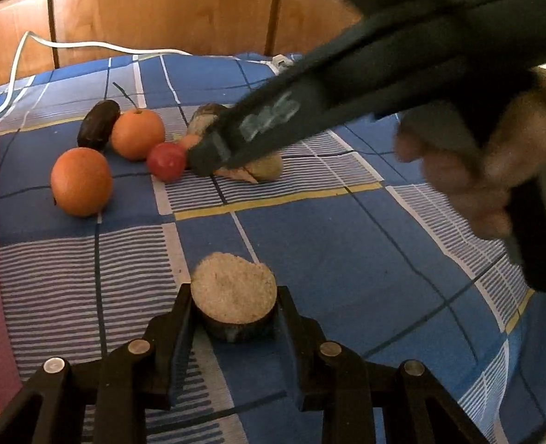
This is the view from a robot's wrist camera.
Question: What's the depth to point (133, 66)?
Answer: 312mm

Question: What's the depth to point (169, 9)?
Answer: 343mm

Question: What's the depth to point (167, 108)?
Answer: 249mm

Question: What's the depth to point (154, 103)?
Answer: 254mm

